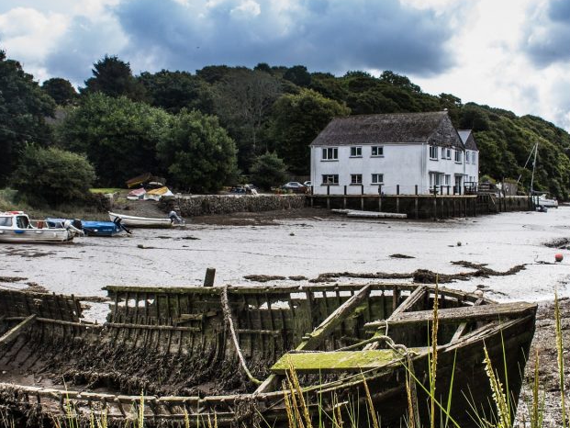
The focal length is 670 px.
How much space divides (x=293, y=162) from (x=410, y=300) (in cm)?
6806

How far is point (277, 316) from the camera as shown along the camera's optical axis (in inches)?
380

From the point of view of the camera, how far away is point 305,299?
31.3 ft

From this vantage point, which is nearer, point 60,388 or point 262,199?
point 60,388

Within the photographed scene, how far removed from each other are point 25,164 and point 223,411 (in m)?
46.4

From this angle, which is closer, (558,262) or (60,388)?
(60,388)

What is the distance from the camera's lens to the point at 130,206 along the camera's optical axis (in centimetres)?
4961

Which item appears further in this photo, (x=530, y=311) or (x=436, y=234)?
(x=436, y=234)

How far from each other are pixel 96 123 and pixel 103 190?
9180mm

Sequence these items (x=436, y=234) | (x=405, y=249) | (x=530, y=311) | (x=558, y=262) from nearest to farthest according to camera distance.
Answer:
(x=530, y=311)
(x=558, y=262)
(x=405, y=249)
(x=436, y=234)

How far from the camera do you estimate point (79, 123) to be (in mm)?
63515

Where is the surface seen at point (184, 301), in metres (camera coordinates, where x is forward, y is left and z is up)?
(10.22, 1.54, -1.34)

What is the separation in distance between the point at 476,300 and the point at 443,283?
10.3 m

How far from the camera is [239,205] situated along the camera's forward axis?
183ft

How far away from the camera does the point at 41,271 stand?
2348cm

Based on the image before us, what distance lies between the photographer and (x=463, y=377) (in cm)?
587

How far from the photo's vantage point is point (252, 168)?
68.7 m

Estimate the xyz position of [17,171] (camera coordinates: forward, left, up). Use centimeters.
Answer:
(4938, 1927, 304)

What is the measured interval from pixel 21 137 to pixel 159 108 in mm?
13930

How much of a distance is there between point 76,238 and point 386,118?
38.3 metres

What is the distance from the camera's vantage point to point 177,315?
10.2 metres

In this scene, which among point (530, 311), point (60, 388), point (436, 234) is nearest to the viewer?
point (530, 311)

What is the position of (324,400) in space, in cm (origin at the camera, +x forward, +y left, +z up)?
(577, -34, -163)
